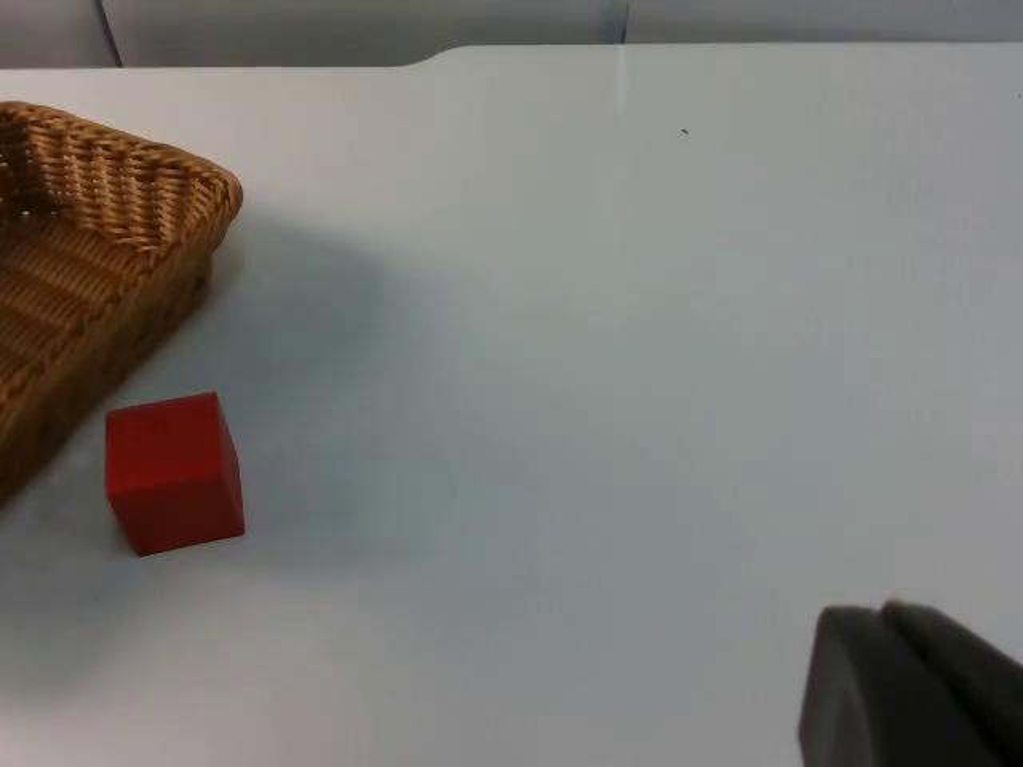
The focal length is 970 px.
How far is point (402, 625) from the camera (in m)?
0.424
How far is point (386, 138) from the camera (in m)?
0.665
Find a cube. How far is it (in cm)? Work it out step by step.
Position in the image: (173, 470)
Endpoints: (156, 401), (186, 547)
Size in the image = sqrt((186 - 156)^2 + (547 - 401)^2) = 149 px
True size ≈ 6.8 cm
Depth = focal length * true size / size in the image = 970 * 6.8 / 149 = 44.3 cm
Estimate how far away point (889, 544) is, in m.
0.451
